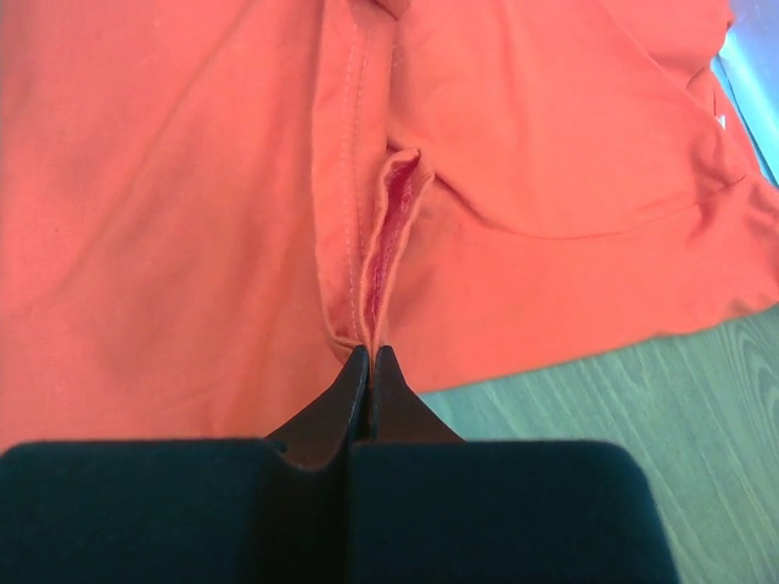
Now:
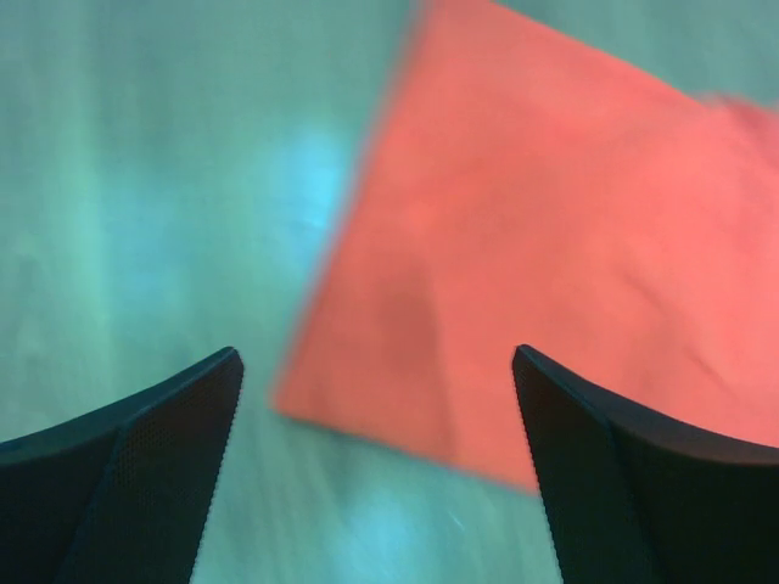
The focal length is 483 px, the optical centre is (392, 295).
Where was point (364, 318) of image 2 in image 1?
[126, 311]
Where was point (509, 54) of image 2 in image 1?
out of view
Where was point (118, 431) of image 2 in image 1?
on the gripper
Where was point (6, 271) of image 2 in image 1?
out of view
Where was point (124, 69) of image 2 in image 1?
out of view
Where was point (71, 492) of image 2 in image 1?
on the gripper
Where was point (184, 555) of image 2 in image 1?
on the gripper
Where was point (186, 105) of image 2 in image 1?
out of view
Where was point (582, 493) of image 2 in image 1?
on the gripper
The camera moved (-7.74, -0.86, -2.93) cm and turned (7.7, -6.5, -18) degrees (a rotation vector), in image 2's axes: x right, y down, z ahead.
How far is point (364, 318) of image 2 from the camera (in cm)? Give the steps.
In image 1: (126, 311)
Lens distortion: small
Without the rotation = (126, 311) rotated by (-7.7, 6.5, 18) degrees = (190, 302)
Disparity in x = 190 - 364 = -174 px
Pixels from centre = 190 - 392 = -202 px
Depth = (focal length × move right - pixels from centre × move ahead) / disparity = (483 × (-7.74) - (-202) × (-2.93)) / (-174) = (-3738.42 - 591.86) / (-174) = -4330.28 / (-174) = 24.9 cm
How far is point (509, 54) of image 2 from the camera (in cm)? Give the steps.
In image 1: out of view, so can't triangulate
Depth by eye ≈ 28.5 cm
